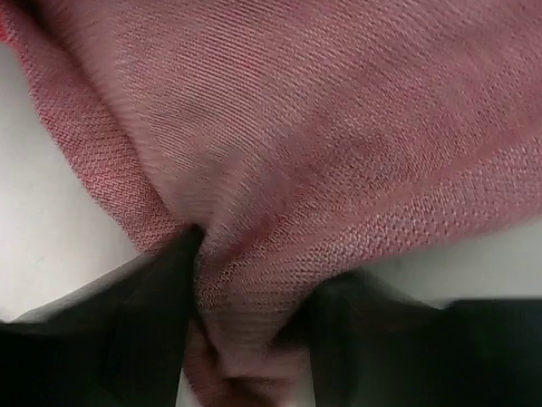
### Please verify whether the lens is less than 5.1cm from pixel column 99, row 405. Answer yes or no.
no

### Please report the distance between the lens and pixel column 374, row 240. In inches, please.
approximately 4.3in

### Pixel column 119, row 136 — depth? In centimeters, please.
approximately 15.1cm

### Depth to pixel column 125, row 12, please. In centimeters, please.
approximately 14.6cm

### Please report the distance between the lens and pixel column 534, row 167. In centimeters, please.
approximately 11.8cm

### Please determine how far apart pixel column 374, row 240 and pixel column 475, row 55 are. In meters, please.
approximately 0.072m

